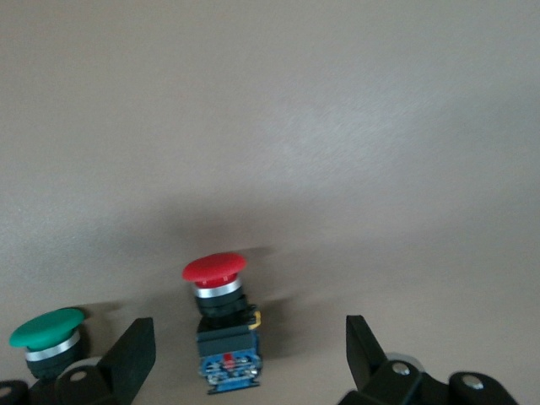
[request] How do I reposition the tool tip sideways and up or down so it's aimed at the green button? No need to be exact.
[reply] It needs 12 cm left and 2 cm down.
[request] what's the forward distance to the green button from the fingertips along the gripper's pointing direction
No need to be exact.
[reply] That'd be 3 cm.
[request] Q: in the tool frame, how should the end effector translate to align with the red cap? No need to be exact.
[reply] The move is 2 cm left and 2 cm up.
